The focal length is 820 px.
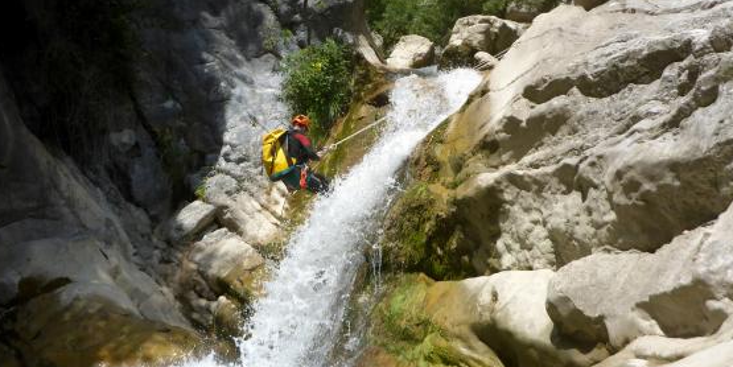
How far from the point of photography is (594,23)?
32.0 feet

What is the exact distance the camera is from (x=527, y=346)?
7.81 meters

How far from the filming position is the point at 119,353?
32.3ft

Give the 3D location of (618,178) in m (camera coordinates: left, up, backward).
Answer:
(-2.35, 0.04, -7.76)

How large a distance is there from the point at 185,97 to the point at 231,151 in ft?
4.59

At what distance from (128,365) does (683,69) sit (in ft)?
22.8

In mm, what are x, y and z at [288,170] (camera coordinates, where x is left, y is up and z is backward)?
(1142, 184, -11977)

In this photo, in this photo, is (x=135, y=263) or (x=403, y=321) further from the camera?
(x=135, y=263)

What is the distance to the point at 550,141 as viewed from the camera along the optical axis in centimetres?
898

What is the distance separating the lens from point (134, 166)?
1339 centimetres

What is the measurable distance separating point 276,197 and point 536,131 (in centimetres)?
543

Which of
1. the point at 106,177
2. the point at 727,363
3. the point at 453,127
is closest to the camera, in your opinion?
the point at 727,363

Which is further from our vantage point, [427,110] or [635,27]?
[427,110]

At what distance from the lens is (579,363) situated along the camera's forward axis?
7375 mm

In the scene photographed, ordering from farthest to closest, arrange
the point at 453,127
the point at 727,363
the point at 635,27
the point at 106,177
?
1. the point at 106,177
2. the point at 453,127
3. the point at 635,27
4. the point at 727,363

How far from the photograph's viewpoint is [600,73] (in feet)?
28.6

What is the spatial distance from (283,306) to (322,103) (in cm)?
494

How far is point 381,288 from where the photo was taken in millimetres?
10222

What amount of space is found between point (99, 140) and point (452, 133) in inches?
238

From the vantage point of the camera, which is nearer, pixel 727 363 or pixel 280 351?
pixel 727 363

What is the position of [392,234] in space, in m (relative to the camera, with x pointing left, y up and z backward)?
(-0.33, -0.64, -10.38)

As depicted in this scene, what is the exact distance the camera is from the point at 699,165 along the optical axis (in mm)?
7068

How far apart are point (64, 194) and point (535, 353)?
6950mm
